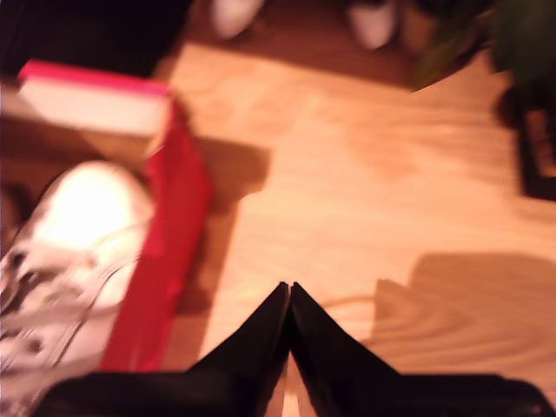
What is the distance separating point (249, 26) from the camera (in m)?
0.377

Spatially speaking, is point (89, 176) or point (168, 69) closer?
point (89, 176)

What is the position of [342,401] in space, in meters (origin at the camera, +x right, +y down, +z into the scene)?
(0.010, 0.031, 0.064)

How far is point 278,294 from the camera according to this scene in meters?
0.121

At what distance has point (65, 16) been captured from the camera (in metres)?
0.388

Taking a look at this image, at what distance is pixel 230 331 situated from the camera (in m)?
0.262

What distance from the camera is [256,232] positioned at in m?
0.291

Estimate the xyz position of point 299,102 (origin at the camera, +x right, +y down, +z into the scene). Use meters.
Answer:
(0.014, -0.092, 0.340)

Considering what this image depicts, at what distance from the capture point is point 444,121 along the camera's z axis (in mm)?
325

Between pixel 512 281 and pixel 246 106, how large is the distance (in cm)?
24.2

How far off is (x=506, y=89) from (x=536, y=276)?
163 mm

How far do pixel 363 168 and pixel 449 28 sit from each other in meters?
0.115

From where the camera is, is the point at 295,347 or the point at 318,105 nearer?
the point at 295,347

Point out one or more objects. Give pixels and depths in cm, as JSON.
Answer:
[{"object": "table", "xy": [364, 192], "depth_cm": 30.1}]

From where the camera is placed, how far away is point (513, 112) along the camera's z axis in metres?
0.324

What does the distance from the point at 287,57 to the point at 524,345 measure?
0.291m

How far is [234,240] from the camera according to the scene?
0.948ft

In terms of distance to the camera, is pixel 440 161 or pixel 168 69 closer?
pixel 440 161
